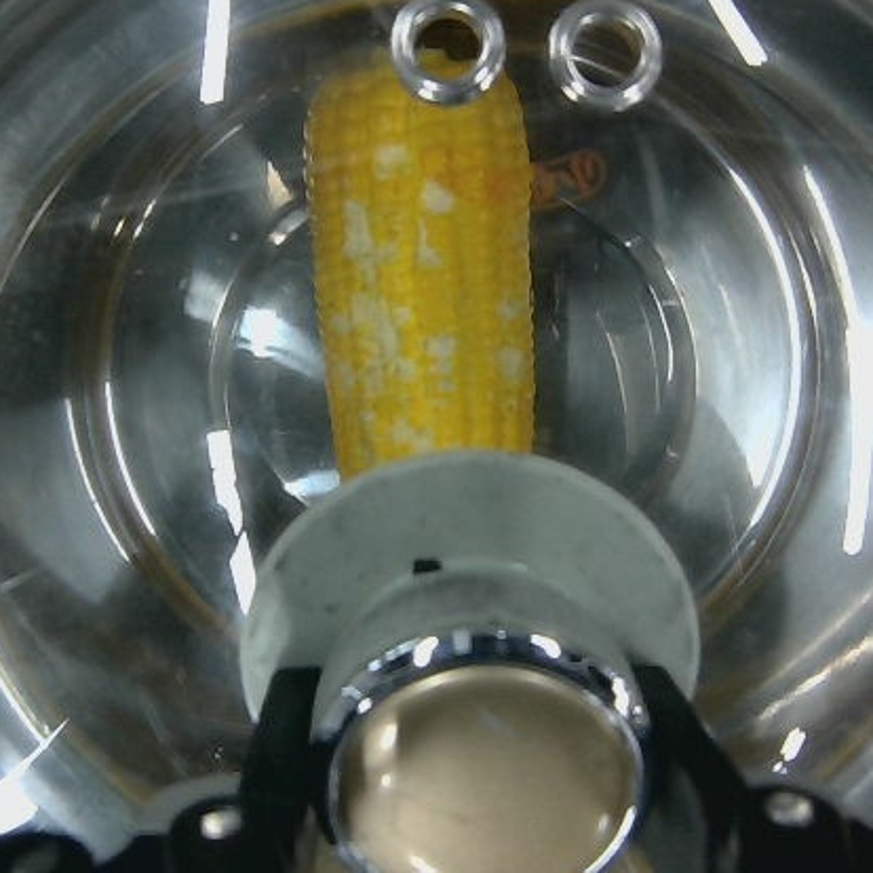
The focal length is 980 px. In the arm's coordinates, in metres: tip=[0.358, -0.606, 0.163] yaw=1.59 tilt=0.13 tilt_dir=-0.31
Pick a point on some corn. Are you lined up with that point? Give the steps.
Corn: at (418, 186)
Going straight down, the gripper lands at: (468, 720)
Gap right in the picture ≈ -0.007 m
Gap up in the picture ≈ 0.083 m
Picture right, in the arm's axes = (cos(yaw), sin(yaw)) = (cos(1.59), sin(1.59)) = (-0.019, 1.000)
Picture up, in the arm's axes = (-sin(yaw), cos(yaw)) = (-1.000, -0.019)
Move = gap right × picture right + gap up × picture up = -0.007 × (-0.019, 1.000) + 0.083 × (-1.000, -0.019) = (-0.083, -0.009) m
Target = tip + move = (0.358, -0.606) + (-0.083, -0.009) = (0.275, -0.615) m
Length of the move = √((-0.083)² + (-0.009)²) = 0.083 m
Lined up (within 0.02 m)? 0.083 ≥ 0.02, so no
